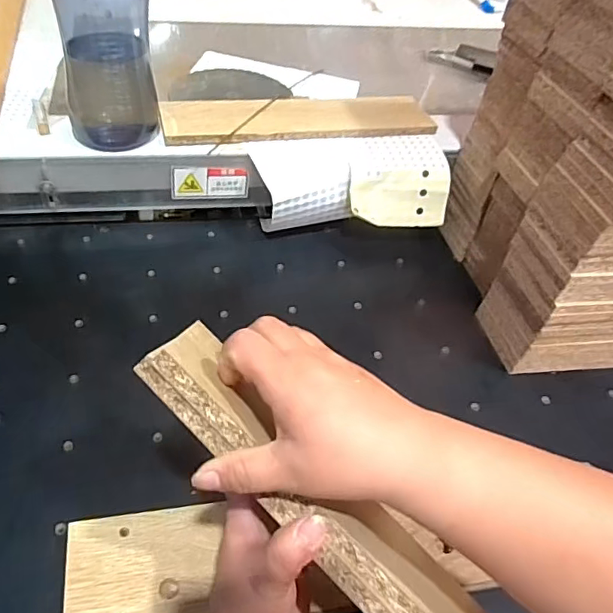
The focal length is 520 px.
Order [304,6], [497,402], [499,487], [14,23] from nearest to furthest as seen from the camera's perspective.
[499,487] < [497,402] < [14,23] < [304,6]

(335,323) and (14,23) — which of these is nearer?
(335,323)

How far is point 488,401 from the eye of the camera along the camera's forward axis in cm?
58.7

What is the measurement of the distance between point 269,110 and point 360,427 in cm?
53.6

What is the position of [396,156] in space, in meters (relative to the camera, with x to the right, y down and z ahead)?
(0.112, -0.197, 0.699)

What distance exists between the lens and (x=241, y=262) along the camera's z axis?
2.198ft

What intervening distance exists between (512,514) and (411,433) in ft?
0.182

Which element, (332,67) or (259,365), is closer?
(259,365)

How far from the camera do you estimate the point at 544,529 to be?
258mm

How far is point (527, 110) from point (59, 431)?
581 millimetres

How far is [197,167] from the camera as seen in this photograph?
0.637 metres

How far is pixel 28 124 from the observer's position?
1.983ft

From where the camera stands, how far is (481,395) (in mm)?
592

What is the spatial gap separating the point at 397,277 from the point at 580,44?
0.313m

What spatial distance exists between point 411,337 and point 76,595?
433 mm

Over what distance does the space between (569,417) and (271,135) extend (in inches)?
18.52

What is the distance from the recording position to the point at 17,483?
1.414 ft

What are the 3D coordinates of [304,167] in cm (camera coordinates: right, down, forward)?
(-0.7, -17.7, 66.3)

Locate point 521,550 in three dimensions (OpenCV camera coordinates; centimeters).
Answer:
(9.7, 11.3, 26.0)

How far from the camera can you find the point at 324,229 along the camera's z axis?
0.739 metres

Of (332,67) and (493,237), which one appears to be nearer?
(493,237)

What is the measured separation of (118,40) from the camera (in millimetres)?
542

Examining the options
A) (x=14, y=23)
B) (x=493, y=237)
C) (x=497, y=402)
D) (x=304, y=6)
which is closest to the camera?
(x=497, y=402)
